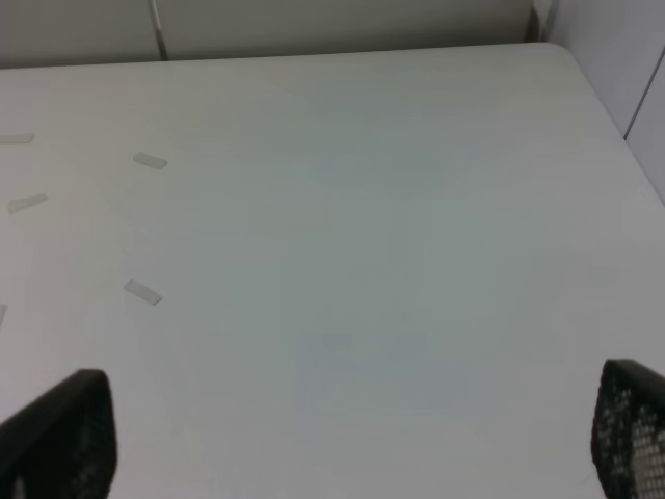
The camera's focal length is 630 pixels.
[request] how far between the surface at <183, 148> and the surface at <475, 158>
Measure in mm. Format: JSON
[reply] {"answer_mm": 267}
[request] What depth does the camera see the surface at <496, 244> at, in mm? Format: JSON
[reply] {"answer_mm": 503}
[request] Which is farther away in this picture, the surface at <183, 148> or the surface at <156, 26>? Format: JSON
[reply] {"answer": "surface at <156, 26>"}
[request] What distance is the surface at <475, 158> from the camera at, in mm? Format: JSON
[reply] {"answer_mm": 575}
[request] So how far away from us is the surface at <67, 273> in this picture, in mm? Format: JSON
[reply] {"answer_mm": 476}
